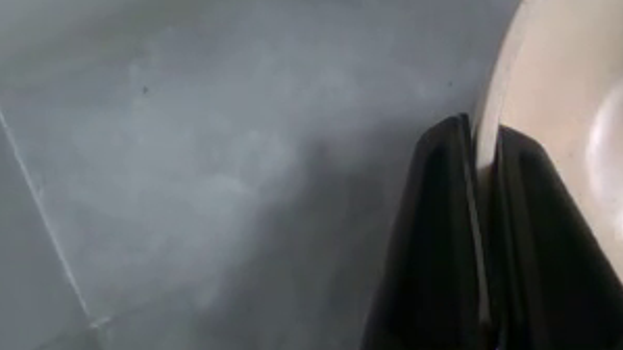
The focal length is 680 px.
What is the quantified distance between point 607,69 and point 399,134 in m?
0.555

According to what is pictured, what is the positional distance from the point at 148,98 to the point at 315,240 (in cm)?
21.8

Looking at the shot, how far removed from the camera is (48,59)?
1.844ft

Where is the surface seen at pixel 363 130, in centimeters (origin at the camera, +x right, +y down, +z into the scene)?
(5.4, -4.6, 70.7)

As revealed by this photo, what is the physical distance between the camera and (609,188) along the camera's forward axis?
0.514 ft

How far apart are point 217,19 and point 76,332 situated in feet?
1.107

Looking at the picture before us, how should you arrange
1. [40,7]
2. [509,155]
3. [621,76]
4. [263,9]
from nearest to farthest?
[509,155], [621,76], [40,7], [263,9]

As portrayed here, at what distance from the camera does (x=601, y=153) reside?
15.6 cm

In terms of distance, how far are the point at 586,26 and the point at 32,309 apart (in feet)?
2.058

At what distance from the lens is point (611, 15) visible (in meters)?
0.140

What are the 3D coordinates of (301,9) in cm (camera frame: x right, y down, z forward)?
(-0.9, -16.8, 70.7)

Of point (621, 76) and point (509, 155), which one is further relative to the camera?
point (621, 76)

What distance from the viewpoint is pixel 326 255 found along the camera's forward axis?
2.343 feet

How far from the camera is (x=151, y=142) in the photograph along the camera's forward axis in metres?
0.719

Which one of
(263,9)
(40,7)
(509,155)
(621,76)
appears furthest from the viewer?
(263,9)

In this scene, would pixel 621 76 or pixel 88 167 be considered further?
pixel 88 167

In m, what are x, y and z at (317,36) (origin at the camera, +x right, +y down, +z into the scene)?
(0.008, -0.141, 0.707)

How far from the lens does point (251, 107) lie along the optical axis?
713 millimetres

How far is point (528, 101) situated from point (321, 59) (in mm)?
580

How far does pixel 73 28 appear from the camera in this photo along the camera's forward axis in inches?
20.16

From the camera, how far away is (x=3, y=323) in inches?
24.37

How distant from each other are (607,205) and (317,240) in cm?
56.4

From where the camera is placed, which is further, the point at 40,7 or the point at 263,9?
the point at 263,9
